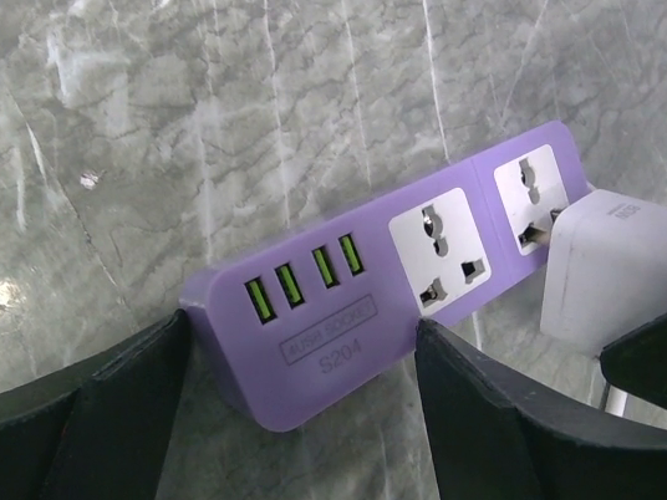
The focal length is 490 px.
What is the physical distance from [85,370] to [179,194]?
0.076 m

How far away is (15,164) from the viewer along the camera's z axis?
0.139 m

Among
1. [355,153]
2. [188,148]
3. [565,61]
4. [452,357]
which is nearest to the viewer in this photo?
[452,357]

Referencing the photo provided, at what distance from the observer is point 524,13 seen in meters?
0.246

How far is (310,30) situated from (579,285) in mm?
135

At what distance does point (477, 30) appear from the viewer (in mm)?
230

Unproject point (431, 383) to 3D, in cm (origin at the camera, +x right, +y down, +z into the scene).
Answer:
(2.6, 3.5, 12.8)

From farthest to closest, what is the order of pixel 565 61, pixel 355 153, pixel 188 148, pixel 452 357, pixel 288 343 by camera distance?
pixel 565 61 > pixel 355 153 > pixel 188 148 > pixel 288 343 > pixel 452 357

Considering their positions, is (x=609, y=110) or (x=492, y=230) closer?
(x=492, y=230)

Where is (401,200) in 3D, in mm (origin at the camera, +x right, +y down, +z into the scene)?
(21, -15, 155)

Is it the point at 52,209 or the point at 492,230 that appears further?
the point at 492,230

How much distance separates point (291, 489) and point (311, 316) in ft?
0.216

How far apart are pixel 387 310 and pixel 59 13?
0.451 ft

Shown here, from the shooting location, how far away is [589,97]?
25.8cm

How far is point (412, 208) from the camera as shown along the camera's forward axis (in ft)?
0.516

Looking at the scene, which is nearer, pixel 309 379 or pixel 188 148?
pixel 309 379

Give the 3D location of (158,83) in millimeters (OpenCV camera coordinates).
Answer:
(-58, -55, 161)

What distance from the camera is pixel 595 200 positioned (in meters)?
0.165

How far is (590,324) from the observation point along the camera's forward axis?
16.4cm

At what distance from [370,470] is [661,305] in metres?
0.108

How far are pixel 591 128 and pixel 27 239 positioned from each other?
0.258 m

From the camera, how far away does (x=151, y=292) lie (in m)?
0.150

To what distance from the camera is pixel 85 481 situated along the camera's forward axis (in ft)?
0.269
